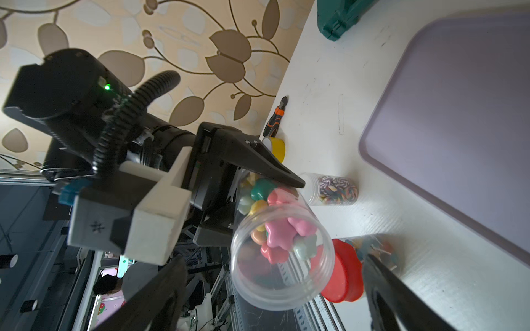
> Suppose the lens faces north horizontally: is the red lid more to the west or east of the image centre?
east
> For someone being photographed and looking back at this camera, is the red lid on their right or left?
left
